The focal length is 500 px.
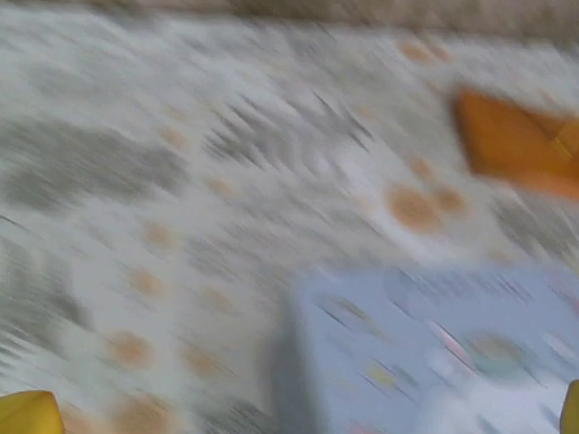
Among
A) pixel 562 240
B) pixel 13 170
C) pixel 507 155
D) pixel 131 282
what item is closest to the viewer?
pixel 131 282

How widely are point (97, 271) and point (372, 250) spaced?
0.18 meters

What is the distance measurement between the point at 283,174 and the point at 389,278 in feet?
0.54

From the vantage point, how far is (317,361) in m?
0.20

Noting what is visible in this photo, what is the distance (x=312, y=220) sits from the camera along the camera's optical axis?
1.177ft

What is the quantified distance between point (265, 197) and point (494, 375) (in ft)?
0.65

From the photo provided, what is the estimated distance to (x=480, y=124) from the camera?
18.88 inches

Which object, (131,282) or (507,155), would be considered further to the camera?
(507,155)

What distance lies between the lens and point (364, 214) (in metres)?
0.38

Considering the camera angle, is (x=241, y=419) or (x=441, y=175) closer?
(x=241, y=419)

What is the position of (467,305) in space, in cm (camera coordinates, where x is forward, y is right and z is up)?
(24.2, 8.7, -4.3)

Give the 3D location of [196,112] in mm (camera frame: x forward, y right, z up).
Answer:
(405, -75, 83)

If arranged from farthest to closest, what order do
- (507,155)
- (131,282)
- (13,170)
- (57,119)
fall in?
(507,155) → (57,119) → (13,170) → (131,282)

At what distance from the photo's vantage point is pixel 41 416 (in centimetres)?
8.9

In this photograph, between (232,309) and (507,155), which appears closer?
(232,309)

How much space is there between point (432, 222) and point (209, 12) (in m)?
0.31

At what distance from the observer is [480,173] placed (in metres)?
0.45

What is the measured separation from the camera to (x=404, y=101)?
0.51 meters

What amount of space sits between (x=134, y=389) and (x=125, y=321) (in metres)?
0.04

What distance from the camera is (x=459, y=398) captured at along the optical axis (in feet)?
0.68

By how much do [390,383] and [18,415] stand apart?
0.503 feet

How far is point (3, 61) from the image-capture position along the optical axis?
384 millimetres

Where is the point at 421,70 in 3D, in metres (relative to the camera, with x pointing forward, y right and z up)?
(0.560, 0.148, 0.164)
